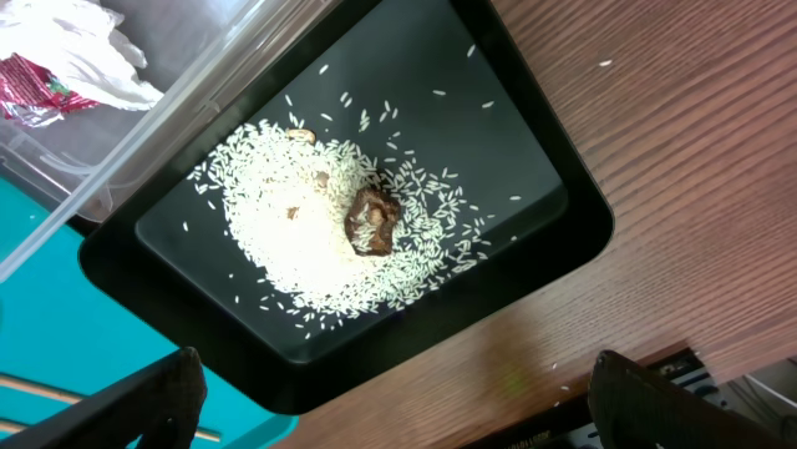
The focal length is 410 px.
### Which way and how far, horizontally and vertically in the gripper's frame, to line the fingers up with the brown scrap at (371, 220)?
Left: 1.5 cm and down: 2.7 cm

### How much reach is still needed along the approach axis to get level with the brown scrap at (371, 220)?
Roughly 14.7 cm

